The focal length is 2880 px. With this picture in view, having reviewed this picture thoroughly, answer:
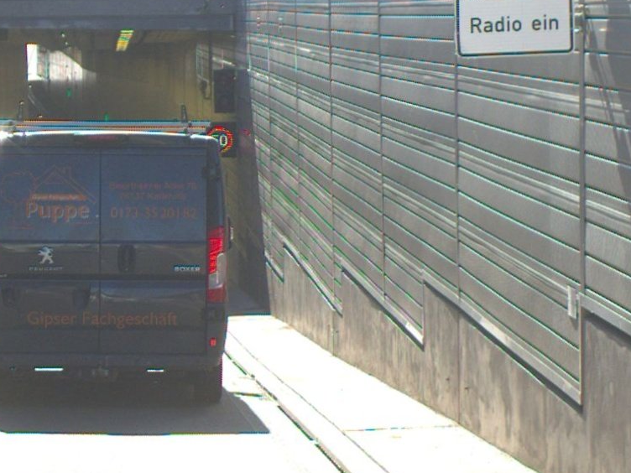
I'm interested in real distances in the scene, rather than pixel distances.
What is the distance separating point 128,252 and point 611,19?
8.12 meters

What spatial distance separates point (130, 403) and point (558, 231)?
24.4 ft

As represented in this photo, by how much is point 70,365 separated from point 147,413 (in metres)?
0.69

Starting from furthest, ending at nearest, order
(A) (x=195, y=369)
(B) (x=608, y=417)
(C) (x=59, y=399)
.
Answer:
(C) (x=59, y=399) → (A) (x=195, y=369) → (B) (x=608, y=417)

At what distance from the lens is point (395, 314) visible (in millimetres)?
26146

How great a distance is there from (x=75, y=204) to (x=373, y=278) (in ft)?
22.1

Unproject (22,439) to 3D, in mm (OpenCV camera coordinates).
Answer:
(-1975, 1362, 19295)

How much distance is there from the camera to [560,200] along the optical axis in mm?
16181

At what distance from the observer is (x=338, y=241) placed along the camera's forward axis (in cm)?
3254

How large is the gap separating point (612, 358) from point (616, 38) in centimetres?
158

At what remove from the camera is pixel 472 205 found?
2029 cm

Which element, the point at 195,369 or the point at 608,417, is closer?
the point at 608,417

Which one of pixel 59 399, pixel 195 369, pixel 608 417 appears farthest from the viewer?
pixel 59 399

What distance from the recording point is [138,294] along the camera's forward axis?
21947 millimetres

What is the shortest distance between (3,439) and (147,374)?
2.63m

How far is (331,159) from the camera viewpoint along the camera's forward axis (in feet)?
110

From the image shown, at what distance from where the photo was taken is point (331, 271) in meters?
33.9

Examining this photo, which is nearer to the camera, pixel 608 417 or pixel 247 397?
pixel 608 417

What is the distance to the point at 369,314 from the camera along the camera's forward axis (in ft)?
93.4

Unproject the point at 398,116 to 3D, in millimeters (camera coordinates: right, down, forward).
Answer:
(724, -1037, 25088)

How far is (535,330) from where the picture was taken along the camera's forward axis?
17188mm

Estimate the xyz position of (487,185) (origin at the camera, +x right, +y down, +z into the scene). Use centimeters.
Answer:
(115, -34, 1933)
